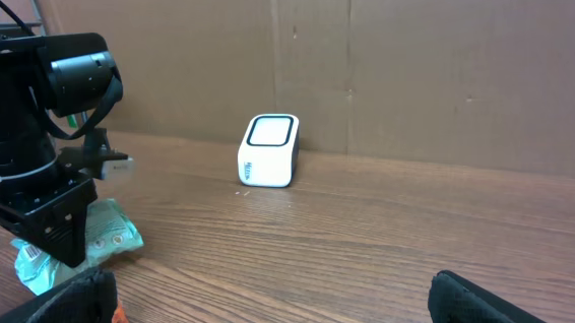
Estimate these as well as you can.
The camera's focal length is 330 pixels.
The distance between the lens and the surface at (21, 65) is 0.25m.
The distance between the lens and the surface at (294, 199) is 0.50m.
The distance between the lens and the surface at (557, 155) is 0.52m.
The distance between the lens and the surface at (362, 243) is 0.40m.
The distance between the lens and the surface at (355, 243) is 0.40m.
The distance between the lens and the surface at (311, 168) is 0.60m.
